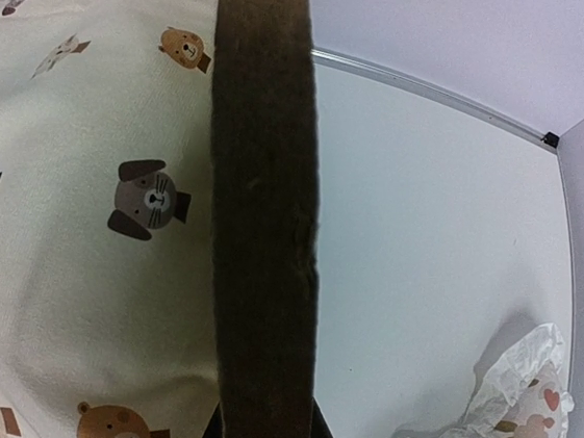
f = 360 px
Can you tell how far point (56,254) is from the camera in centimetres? 10 centimeters
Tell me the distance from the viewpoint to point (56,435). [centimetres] 8 centimeters
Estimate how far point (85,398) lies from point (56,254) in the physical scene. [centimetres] 5 centimeters
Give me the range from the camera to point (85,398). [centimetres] 9 centimeters
